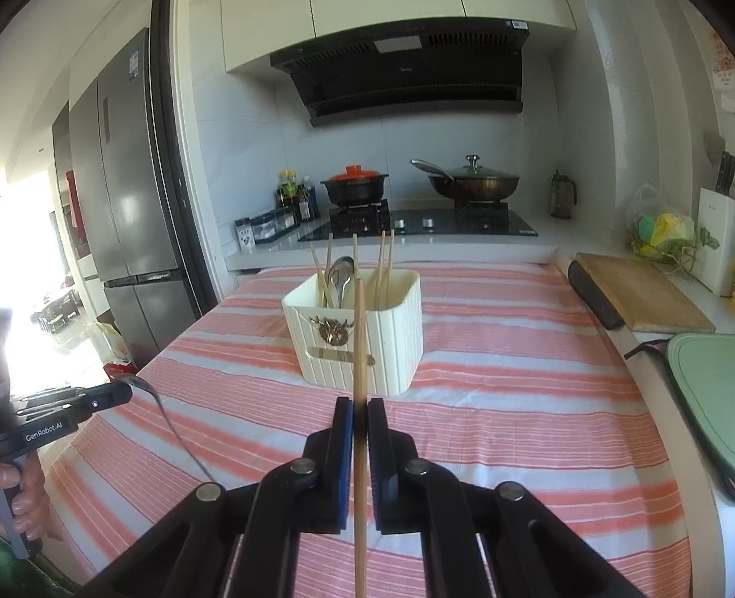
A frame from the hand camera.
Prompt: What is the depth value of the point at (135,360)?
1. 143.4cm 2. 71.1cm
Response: 1.

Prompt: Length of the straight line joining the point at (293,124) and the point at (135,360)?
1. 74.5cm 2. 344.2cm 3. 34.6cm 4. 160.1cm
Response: 4.

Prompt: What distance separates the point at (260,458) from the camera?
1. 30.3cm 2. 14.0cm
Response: 1.

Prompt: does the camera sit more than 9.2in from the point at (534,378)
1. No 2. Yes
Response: 2.

